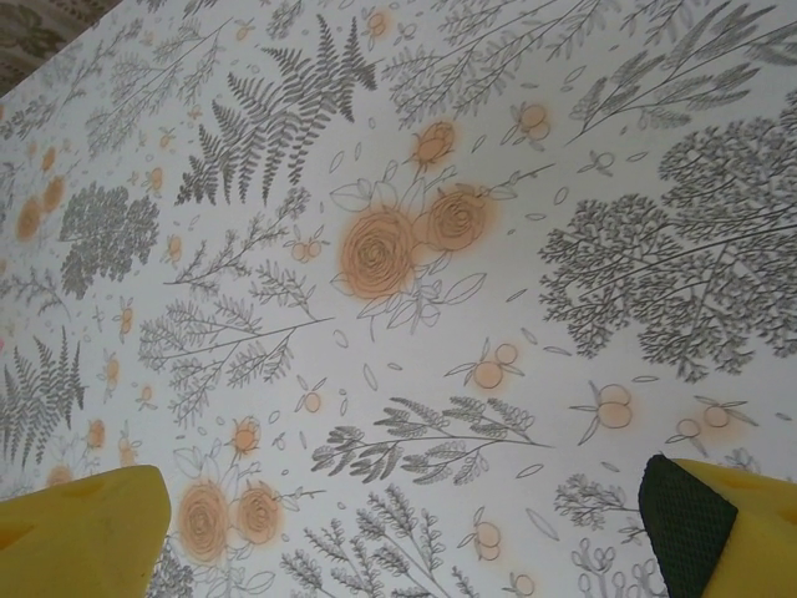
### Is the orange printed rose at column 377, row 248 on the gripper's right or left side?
Left for the orange printed rose at column 377, row 248.

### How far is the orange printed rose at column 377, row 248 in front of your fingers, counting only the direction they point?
I'd say 5.8 inches.

